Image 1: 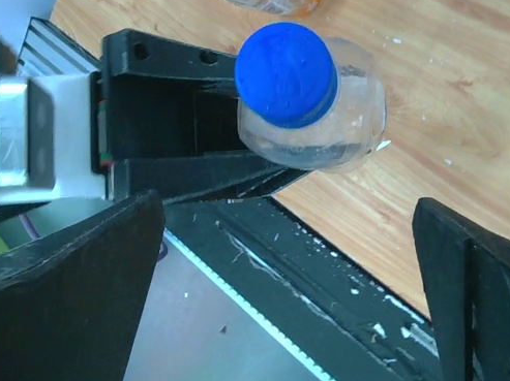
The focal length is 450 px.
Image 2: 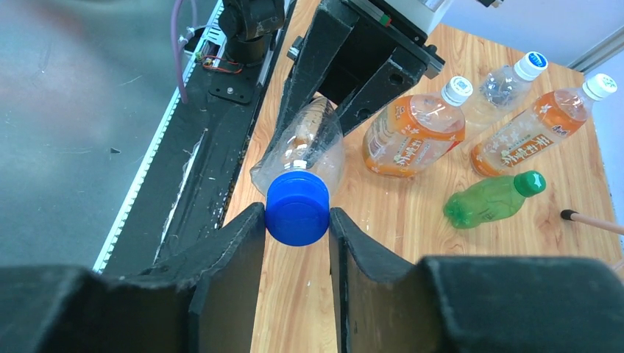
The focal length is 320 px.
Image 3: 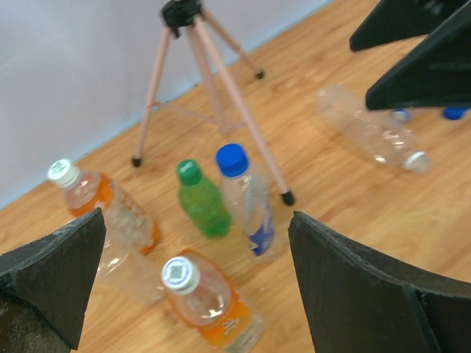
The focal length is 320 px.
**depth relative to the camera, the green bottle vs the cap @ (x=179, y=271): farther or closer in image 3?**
Farther

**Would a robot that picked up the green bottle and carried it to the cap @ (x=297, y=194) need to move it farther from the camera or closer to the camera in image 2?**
Closer

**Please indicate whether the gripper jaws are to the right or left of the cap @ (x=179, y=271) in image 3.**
Right

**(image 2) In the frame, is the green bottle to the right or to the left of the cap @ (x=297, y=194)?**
Right

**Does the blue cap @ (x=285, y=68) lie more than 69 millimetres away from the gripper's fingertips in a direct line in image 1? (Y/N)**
N

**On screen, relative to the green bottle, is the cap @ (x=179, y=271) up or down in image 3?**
Down

